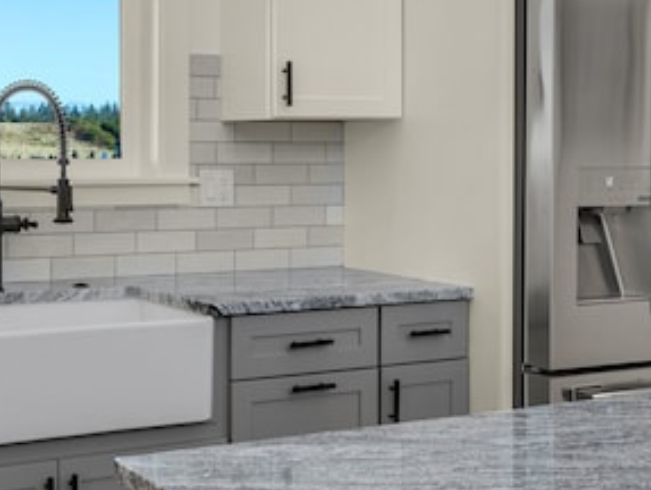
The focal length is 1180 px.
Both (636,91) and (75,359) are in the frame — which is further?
(636,91)

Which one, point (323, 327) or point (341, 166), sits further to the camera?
point (341, 166)

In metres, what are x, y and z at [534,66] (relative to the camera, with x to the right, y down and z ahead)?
(0.56, -0.48, 3.25)

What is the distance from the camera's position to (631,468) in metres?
1.50

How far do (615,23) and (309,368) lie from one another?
1.25 metres

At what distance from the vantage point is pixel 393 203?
3750mm

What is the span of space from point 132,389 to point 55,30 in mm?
1253

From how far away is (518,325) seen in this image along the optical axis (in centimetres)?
335

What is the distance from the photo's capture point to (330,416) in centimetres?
322

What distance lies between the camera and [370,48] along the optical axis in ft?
11.8

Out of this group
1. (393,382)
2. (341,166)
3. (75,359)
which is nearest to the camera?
(75,359)

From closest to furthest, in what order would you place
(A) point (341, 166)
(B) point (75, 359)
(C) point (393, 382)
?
(B) point (75, 359) < (C) point (393, 382) < (A) point (341, 166)

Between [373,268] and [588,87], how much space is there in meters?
0.93

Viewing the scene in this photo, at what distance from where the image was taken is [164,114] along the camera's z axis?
364 centimetres

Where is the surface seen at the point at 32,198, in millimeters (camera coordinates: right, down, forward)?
(-862, -135, 3420)

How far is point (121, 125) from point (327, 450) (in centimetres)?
229

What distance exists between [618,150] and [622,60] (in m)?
0.25

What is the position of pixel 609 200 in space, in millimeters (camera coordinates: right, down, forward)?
(763, -125, 3350)

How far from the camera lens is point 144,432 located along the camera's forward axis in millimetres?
2941

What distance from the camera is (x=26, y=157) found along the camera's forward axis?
351 centimetres

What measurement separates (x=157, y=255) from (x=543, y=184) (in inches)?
46.2

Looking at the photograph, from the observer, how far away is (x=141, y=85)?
3.67 metres
